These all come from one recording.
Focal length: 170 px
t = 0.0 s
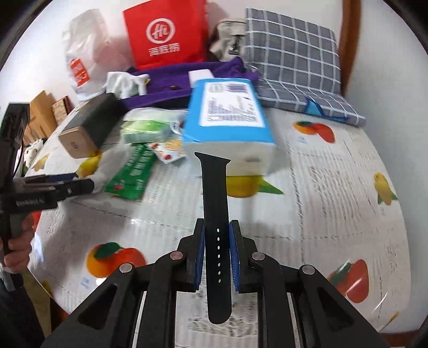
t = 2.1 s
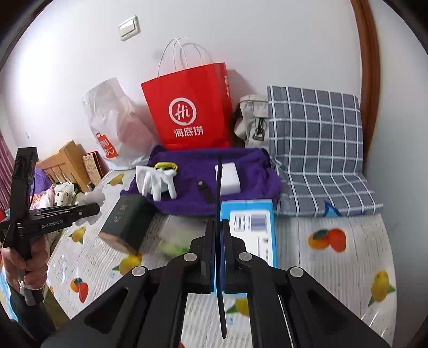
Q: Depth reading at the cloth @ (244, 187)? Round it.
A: 15 inches
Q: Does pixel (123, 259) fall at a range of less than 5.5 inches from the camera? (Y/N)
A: N
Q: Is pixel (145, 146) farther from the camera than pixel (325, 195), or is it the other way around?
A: pixel (145, 146)
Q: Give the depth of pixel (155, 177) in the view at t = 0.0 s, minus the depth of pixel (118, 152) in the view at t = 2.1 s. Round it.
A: -11 inches
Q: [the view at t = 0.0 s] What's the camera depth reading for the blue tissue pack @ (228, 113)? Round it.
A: 7 inches
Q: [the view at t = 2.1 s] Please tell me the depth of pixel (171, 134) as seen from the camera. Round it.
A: 19 inches
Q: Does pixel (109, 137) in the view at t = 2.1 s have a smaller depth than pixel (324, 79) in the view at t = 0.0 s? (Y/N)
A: N
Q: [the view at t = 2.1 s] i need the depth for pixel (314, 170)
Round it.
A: 14 inches
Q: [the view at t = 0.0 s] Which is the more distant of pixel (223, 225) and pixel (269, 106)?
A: pixel (269, 106)
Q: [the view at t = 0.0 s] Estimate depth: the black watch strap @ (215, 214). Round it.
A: 5 inches
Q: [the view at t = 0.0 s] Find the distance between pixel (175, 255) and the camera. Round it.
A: 3 inches
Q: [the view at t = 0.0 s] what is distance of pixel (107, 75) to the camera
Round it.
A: 13 inches
